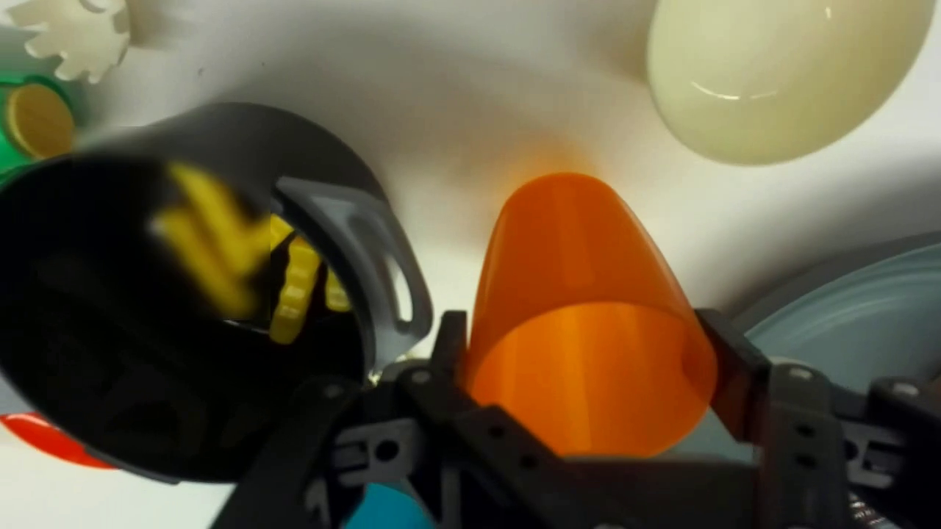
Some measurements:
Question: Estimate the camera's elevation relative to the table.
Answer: Approx. 21.1 cm.

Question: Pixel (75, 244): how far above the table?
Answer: Approx. 4.4 cm.

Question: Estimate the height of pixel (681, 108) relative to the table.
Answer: Approx. 1.9 cm.

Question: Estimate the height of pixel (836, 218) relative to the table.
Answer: Approx. 0.0 cm.

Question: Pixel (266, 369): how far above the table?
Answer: Approx. 3.8 cm.

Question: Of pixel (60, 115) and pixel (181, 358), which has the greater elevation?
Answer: Pixel (181, 358).

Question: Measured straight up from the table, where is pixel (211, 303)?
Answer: Approx. 1.8 cm.

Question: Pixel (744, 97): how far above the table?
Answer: Approx. 1.9 cm.

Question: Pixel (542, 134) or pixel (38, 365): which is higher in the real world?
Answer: Pixel (38, 365).

